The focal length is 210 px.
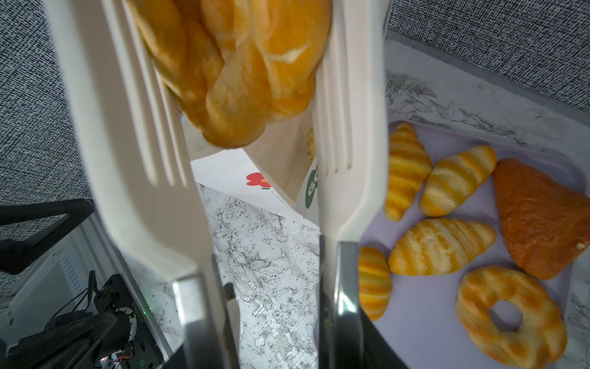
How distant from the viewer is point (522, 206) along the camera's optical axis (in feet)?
0.86

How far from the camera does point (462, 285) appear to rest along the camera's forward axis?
27.6 cm

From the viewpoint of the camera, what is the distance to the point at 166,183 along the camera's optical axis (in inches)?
2.17

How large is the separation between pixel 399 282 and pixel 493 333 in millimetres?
106

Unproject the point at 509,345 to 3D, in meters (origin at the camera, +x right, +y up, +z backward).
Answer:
(0.265, -0.187, -0.245)

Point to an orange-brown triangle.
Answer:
(543, 217)

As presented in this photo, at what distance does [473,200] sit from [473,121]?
0.411ft

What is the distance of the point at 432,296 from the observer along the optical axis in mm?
294

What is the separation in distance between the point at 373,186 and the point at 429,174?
0.33 meters

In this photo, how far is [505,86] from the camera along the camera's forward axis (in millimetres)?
348

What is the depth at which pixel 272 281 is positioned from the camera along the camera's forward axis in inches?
14.19

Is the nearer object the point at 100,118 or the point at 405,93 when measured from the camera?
the point at 100,118

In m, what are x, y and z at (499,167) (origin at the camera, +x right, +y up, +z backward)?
(0.306, 0.013, -0.295)

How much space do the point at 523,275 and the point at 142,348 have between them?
1.979 ft

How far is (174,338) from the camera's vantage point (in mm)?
382

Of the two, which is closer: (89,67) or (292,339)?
(89,67)

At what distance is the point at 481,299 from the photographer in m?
0.26

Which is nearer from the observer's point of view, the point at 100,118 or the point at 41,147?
the point at 100,118
